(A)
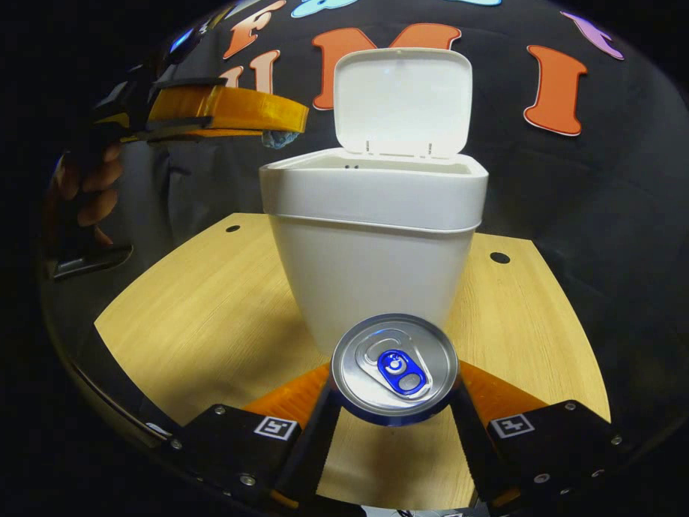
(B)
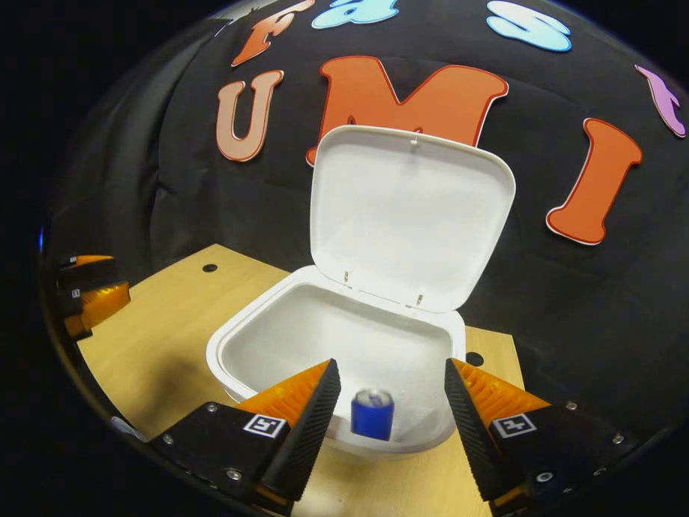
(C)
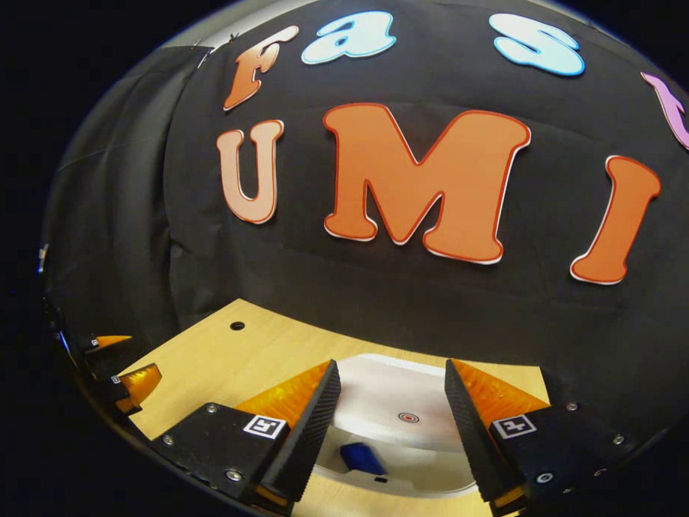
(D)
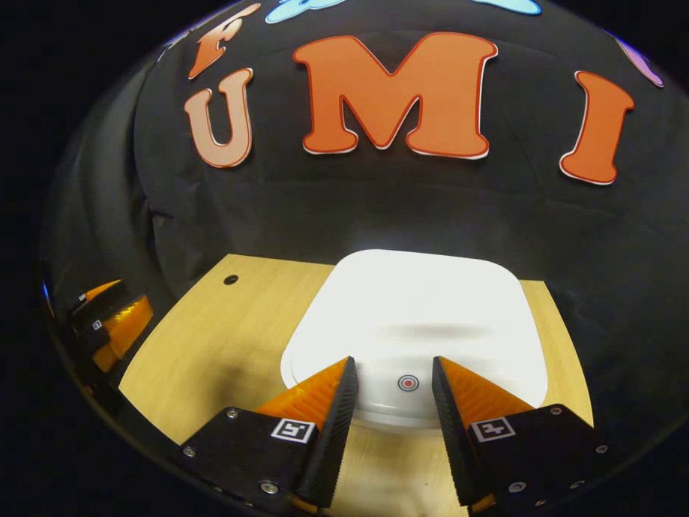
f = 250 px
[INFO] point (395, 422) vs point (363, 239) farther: point (363, 239)
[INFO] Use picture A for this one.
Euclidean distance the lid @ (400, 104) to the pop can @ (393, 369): 13.9 inches
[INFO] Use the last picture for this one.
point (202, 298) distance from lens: 26.6 inches
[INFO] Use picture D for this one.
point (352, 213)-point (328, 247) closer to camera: point (352, 213)
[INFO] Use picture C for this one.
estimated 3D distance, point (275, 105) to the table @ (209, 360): 30.3 inches
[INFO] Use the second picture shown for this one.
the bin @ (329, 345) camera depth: 13.9 inches
